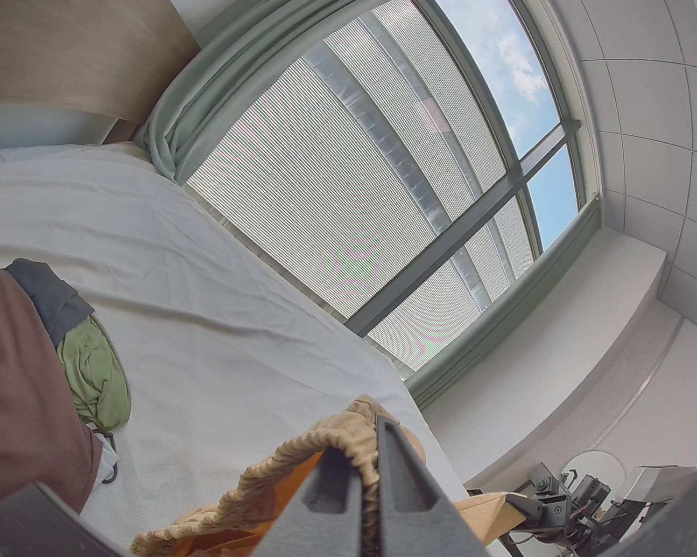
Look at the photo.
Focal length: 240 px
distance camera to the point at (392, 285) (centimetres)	159.8
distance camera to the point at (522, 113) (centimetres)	132.5
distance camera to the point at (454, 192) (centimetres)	147.5
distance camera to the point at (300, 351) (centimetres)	78.0
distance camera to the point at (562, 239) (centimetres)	166.6
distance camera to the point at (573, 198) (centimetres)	177.9
